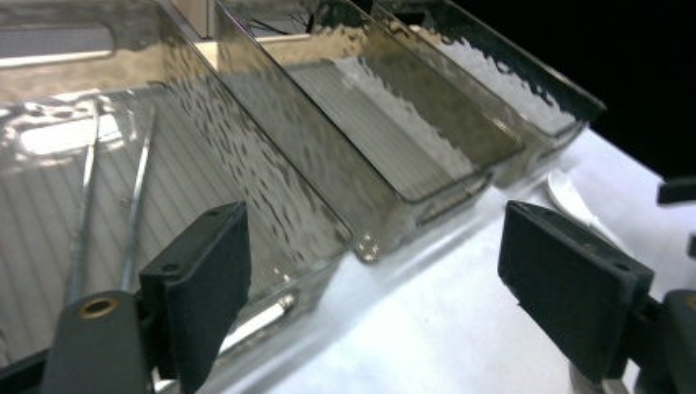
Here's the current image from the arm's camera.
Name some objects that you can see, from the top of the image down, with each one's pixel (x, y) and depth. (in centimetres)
- transparent gray plastic bin: [59, 61], 27.4 cm
- transparent gray plastic bin: [511, 86], 47.8 cm
- transparent gray plastic bin: [391, 145], 36.9 cm
- white plastic spoon: [563, 194], 40.3 cm
- metal rod: [132, 240], 22.4 cm
- metal rod: [74, 286], 19.7 cm

